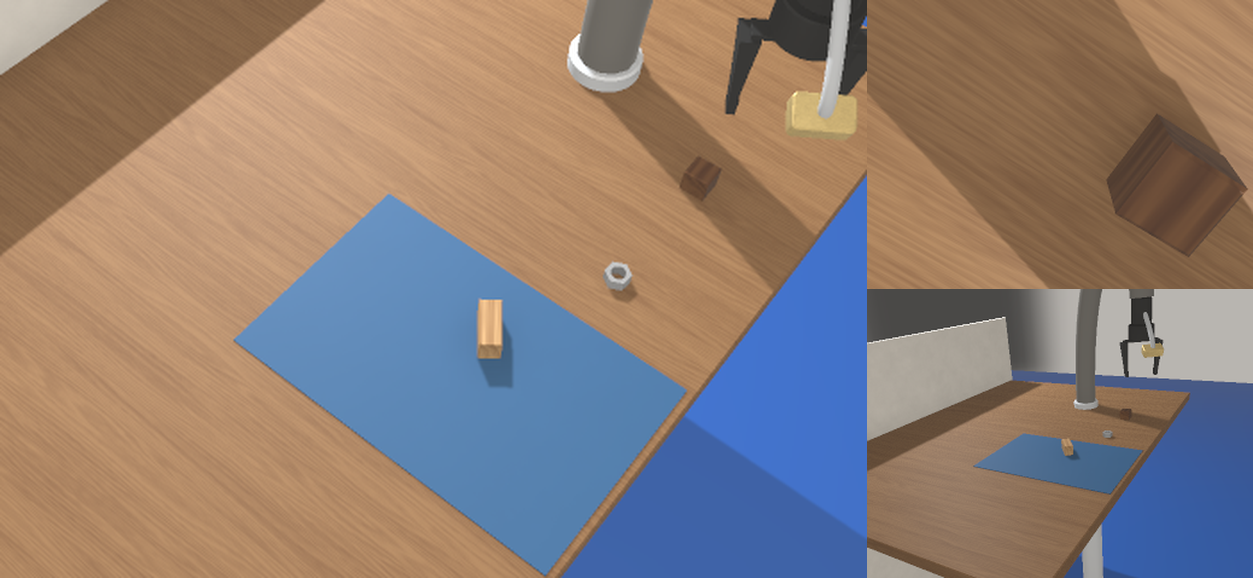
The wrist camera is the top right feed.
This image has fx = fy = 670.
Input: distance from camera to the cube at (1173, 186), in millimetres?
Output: 220 millimetres
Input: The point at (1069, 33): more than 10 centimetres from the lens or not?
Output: yes
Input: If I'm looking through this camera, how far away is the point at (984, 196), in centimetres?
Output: 25.2 centimetres
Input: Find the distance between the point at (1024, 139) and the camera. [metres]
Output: 0.244 metres
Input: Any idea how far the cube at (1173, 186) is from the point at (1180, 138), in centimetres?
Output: 1.8 centimetres
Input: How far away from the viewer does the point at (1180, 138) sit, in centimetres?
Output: 22.8 centimetres
